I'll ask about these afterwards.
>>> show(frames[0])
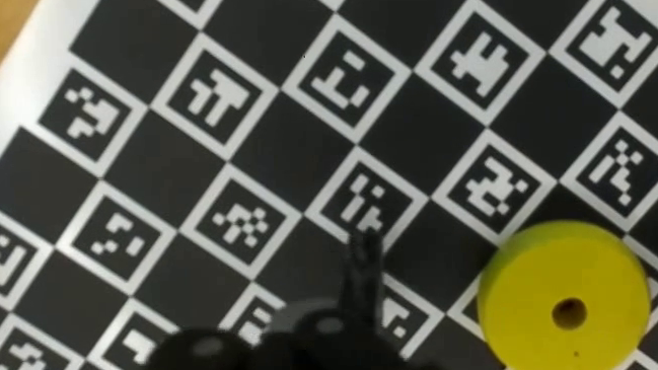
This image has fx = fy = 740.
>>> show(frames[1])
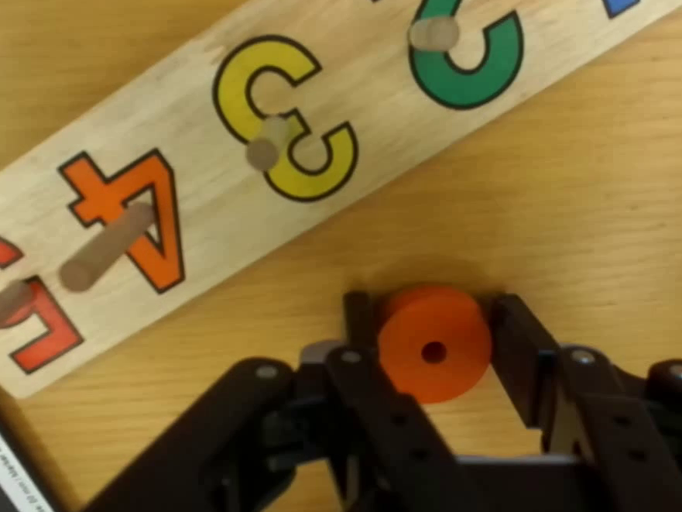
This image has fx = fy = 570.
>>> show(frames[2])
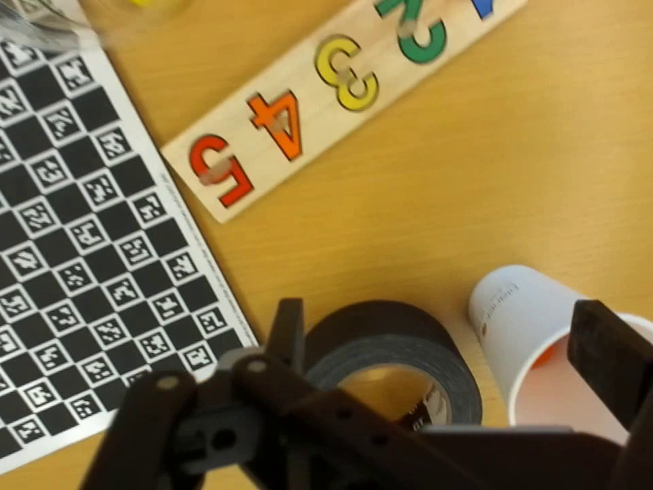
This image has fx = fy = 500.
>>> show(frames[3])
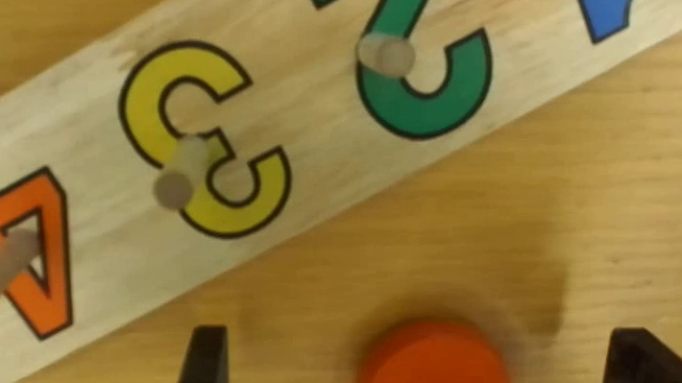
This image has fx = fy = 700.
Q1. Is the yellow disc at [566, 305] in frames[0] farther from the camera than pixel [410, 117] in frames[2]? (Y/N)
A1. N

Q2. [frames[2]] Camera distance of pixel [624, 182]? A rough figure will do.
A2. approx. 31 cm

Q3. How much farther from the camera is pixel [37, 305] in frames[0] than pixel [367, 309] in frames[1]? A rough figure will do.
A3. 3 cm

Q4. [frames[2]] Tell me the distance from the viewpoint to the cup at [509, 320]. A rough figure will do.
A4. approx. 26 cm

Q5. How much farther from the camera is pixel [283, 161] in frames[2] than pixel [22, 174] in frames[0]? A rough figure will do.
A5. 12 cm

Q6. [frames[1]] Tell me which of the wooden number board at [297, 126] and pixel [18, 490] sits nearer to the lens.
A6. the wooden number board at [297, 126]

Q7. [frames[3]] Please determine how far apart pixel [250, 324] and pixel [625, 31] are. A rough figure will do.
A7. approx. 10 cm

